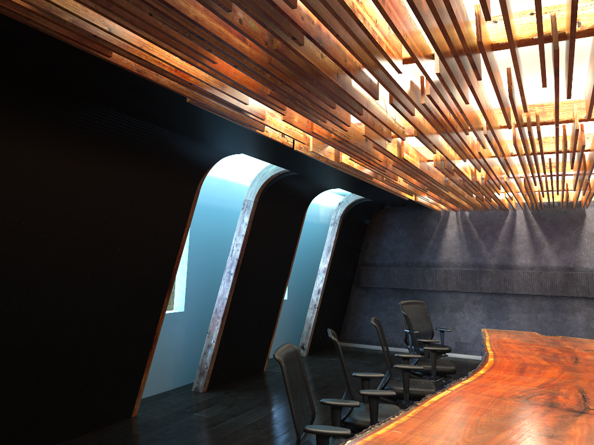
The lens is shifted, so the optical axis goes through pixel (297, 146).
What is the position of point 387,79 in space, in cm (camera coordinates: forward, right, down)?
(322, 57, -43)

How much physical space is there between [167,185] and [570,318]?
8.09 metres

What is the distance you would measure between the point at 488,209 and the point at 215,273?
5.48m

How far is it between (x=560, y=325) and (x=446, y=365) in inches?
173

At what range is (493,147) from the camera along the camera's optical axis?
4785 millimetres

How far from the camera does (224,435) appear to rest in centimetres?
538

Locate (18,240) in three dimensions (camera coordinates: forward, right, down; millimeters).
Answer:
(4260, -2334, 792)

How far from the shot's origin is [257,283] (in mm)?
7801

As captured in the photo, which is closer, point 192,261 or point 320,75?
point 320,75

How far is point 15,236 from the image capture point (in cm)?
424

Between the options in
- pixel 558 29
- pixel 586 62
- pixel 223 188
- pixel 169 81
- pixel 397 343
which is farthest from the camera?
pixel 397 343

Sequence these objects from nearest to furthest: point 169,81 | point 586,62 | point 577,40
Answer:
point 169,81, point 577,40, point 586,62

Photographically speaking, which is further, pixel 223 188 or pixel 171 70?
pixel 223 188

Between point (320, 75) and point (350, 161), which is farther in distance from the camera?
point (350, 161)

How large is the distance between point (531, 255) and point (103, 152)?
8554 millimetres

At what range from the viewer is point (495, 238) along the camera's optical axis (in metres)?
10.4

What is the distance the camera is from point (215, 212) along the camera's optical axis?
27.8 feet

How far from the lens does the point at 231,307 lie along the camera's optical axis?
7.29m

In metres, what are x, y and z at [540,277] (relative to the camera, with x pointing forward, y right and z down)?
(9.86, 4.71, 2.55)

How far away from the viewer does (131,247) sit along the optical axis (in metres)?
5.40

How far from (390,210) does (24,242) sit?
8443 mm

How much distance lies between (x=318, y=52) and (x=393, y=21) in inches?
26.7

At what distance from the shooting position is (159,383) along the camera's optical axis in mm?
7019
